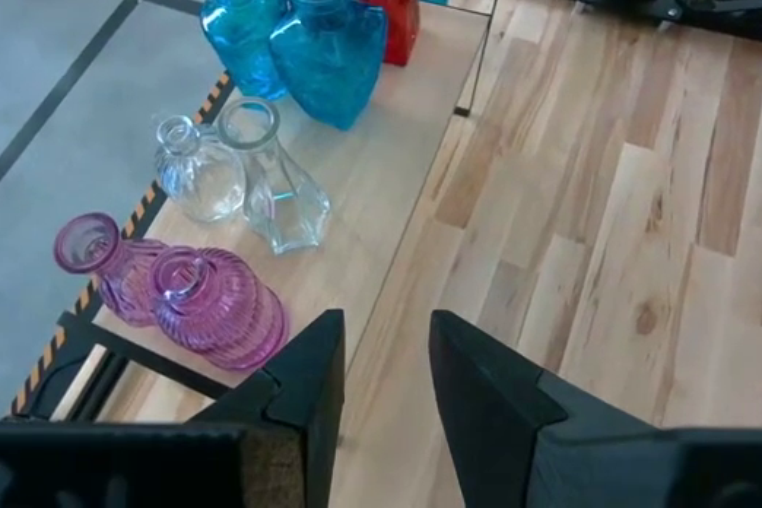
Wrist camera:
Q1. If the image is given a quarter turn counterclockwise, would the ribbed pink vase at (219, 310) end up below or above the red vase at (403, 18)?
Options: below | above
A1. below

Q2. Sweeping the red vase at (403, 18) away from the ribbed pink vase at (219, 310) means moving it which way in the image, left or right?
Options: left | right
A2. right

